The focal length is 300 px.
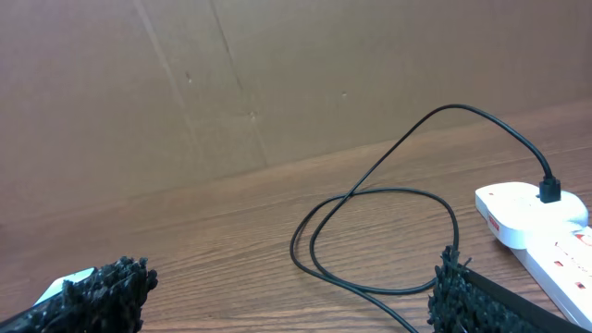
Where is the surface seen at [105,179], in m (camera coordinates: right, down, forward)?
(-0.463, 0.036, 0.736)

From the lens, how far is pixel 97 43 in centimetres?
59.6

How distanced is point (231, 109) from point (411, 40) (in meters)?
0.368

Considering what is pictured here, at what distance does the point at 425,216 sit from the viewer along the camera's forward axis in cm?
38.1

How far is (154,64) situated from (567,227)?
67.4 cm

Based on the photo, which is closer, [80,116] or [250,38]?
[250,38]

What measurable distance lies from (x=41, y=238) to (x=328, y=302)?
0.728 metres

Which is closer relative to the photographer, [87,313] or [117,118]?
[87,313]

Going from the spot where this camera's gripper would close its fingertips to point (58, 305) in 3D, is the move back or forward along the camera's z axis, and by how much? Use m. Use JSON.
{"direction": "back", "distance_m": 0.033}

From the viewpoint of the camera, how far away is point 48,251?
2.020ft

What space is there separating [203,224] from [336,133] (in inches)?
12.33

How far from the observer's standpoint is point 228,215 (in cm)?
52.7

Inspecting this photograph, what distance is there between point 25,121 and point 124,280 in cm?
84.6

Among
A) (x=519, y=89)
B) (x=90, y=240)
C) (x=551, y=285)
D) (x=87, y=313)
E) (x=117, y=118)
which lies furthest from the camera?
(x=117, y=118)

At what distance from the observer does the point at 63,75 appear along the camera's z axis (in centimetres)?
63.2

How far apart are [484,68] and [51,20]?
83.1 cm

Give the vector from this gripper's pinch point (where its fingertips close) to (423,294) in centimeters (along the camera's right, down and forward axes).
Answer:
(12.5, 9.0, 19.2)

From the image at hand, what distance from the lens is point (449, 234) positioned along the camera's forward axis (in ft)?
1.131

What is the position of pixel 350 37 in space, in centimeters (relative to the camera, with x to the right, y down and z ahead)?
(10.3, -23.2, 54.2)

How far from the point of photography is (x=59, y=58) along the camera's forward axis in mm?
617

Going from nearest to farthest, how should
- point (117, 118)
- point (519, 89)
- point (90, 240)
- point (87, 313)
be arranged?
1. point (87, 313)
2. point (519, 89)
3. point (90, 240)
4. point (117, 118)

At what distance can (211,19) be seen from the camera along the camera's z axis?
55.6 centimetres

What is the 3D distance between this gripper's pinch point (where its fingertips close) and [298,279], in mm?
274

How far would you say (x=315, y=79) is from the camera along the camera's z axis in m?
0.581

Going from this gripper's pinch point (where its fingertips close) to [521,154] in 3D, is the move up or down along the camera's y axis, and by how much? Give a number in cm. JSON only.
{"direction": "up", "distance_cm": 5.1}

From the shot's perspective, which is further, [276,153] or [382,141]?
[276,153]

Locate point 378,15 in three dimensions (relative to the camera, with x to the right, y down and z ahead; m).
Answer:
(0.149, -0.262, 0.521)
